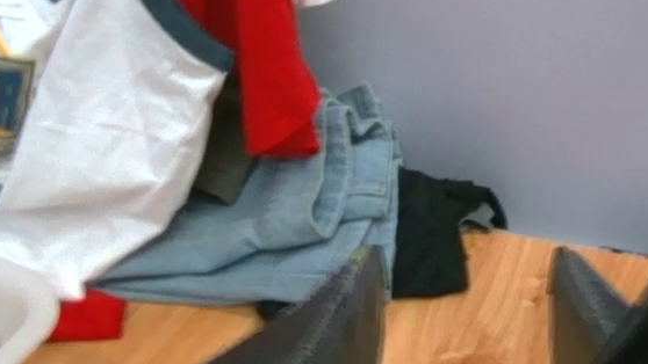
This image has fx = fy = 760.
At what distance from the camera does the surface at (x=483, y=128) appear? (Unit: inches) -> 25.3 in or so.
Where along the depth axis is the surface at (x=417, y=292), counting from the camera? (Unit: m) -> Somewhere near 0.548 m.
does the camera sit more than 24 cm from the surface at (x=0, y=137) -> yes
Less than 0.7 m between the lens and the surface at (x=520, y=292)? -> yes
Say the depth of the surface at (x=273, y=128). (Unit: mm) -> The depth is 548 mm.
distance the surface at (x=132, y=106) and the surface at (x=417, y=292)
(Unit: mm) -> That's roughly 234 mm.
